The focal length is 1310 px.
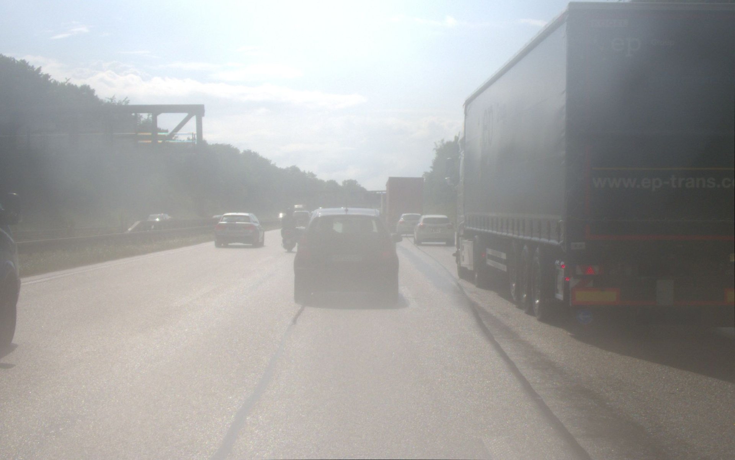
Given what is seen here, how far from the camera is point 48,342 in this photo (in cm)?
1489

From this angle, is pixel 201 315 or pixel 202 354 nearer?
pixel 202 354

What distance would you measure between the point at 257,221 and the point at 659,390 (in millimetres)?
43973

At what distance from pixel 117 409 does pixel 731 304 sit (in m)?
8.05

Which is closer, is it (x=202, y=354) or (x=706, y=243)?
(x=202, y=354)

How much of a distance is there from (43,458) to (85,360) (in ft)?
18.1

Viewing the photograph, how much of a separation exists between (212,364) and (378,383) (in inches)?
87.5

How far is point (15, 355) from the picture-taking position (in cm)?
1372

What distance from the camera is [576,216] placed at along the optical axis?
50.9 ft

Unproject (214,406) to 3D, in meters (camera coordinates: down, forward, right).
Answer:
(1.42, 10.35, -1.18)

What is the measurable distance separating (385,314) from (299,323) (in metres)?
2.06

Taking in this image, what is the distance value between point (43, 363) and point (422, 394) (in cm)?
398

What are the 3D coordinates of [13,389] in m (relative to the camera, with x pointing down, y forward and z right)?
(1.38, 11.12, -2.98)

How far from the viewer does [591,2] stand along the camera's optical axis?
1492 centimetres

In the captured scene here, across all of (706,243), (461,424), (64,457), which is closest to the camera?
(64,457)

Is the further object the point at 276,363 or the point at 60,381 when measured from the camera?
the point at 276,363

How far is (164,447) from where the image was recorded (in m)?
8.22

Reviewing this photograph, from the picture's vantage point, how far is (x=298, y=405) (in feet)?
33.3

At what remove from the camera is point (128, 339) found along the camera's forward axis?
15.3 metres

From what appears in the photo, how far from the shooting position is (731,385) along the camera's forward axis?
1155cm

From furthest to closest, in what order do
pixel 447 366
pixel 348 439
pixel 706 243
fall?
pixel 706 243
pixel 447 366
pixel 348 439

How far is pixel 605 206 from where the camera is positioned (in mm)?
14942

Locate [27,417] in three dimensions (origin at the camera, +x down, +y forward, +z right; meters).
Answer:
(1.40, 9.62, -2.47)
